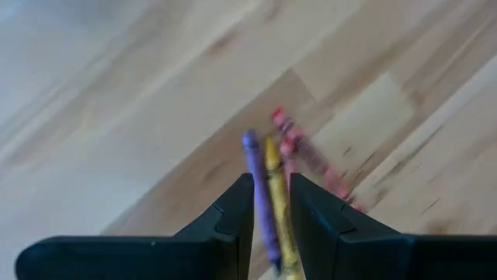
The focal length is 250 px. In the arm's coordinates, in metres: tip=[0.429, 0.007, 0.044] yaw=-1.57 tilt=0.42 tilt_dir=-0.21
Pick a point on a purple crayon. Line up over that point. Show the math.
Purple crayon: at (260, 194)
Going straight down, the gripper lands at: (259, 177)
Gap right in the picture ≈ 0.001 m
Gap up in the picture ≈ -0.010 m
Picture right, in the arm's axes = (cos(yaw), sin(yaw)) = (cos(-1.57), sin(-1.57)) = (0.001, -1.000)
Picture up, in the arm's axes = (-sin(yaw), cos(yaw)) = (1.000, 0.001)
Move = gap right · picture right + gap up · picture up = 0.001 · (0.001, -1.000) + (-0.010) · (1.000, 0.001) = (-0.010, -0.001) m
Goal = tip + move = (0.429, 0.007) + (-0.010, -0.001) = (0.419, 0.006) m
Length of the move = √((-0.010)² + (-0.001)²) = 0.010 m
Already lined up (within 0.02 m)? 0.010 < 0.02, so yes
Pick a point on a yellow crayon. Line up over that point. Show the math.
Yellow crayon: at (276, 203)
Going straight down, the gripper lands at: (259, 177)
Gap right in the picture ≈ 0.011 m
Gap up in the picture ≈ -0.016 m
Picture right, in the arm's axes = (cos(yaw), sin(yaw)) = (cos(-1.57), sin(-1.57)) = (0.001, -1.000)
Picture up, in the arm's axes = (-sin(yaw), cos(yaw)) = (1.000, 0.001)
Move = gap right · picture right + gap up · picture up = 0.011 · (0.001, -1.000) + (-0.016) · (1.000, 0.001) = (-0.016, -0.011) m
Goal = tip + move = (0.429, 0.007) + (-0.016, -0.011) = (0.413, -0.004) m
Length of the move = √((-0.016)² + (-0.011)²) = 0.019 m
Already lined up (within 0.02 m)? 0.019 < 0.02, so yes
